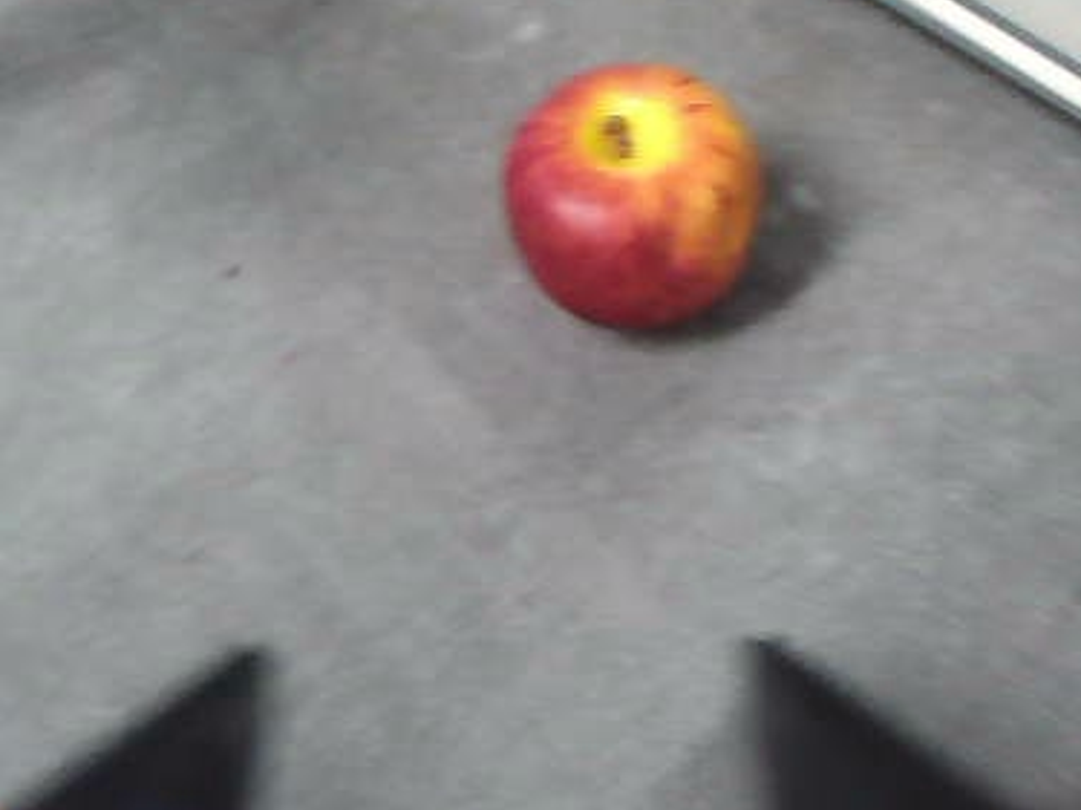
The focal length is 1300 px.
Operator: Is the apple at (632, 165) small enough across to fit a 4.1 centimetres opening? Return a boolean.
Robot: false
